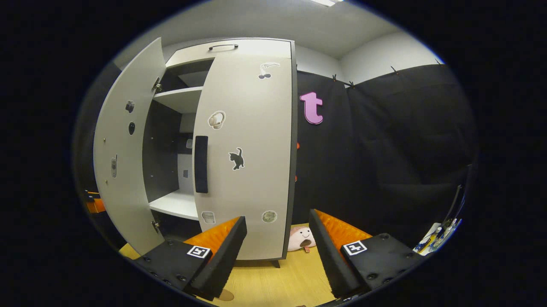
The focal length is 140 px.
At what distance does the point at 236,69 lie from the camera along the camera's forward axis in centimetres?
32.4

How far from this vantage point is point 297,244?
1.859 feet

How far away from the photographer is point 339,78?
1.192 m

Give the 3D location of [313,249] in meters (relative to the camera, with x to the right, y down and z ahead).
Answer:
(0.215, 0.582, 0.571)

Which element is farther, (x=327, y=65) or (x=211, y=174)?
(x=327, y=65)

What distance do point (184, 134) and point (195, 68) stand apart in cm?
39.8

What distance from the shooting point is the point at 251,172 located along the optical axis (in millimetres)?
341

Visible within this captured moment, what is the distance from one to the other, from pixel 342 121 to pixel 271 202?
3.410 ft

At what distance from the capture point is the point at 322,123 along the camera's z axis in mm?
1018

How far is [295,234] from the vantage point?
0.602 metres

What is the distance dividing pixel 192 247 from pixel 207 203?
0.285 meters

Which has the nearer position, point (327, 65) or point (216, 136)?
point (216, 136)

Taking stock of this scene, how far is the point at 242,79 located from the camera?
0.329 m

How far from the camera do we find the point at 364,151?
3.084 ft

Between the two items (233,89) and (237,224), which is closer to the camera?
(237,224)

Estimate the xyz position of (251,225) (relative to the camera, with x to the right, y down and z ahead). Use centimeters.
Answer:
(-6.4, 22.6, 34.5)

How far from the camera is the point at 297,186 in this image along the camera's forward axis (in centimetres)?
96.5

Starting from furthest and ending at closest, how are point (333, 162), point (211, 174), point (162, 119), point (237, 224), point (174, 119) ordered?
point (333, 162), point (174, 119), point (162, 119), point (211, 174), point (237, 224)

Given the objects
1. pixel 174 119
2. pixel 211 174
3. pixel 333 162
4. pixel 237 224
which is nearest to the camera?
pixel 237 224

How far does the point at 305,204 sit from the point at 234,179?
2.655ft

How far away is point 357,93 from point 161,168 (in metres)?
1.594

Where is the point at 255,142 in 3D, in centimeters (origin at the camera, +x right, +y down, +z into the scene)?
(-4.8, -4.1, 34.2)

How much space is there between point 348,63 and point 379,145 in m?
1.437
